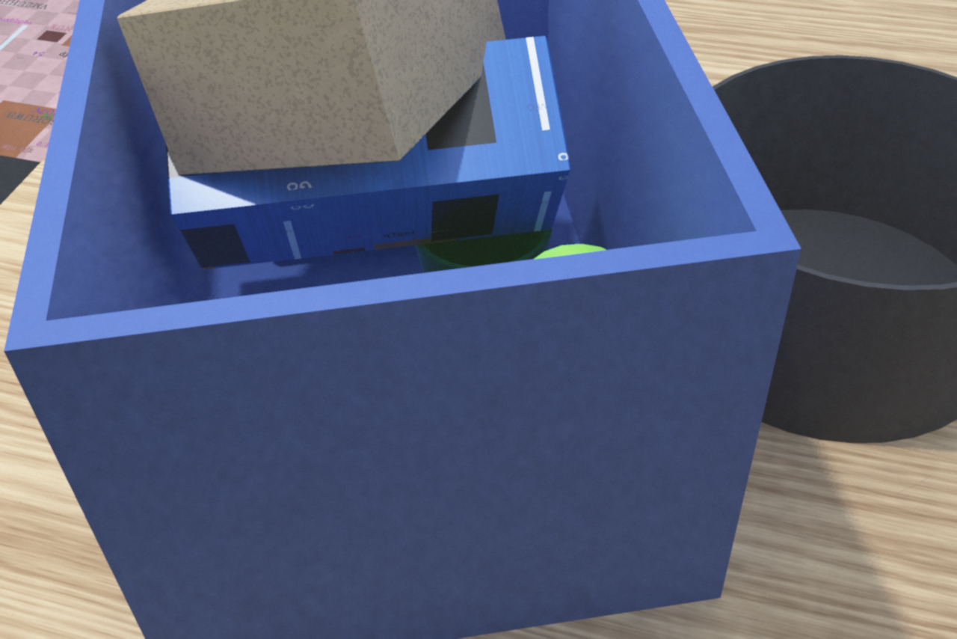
For this image, determine the depth of the point at (581, 319). I need it in m.
Around 0.375 m.
Report the point-to-point distance between the point at (558, 400) and the point at (32, 601). I need it in m.
Around 0.298 m.
Please report the distance between the lens and the point at (593, 539). I need it in m.
Around 0.470 m.
i need the depth for the point at (931, 408)
I need it in m.
Around 0.570 m.
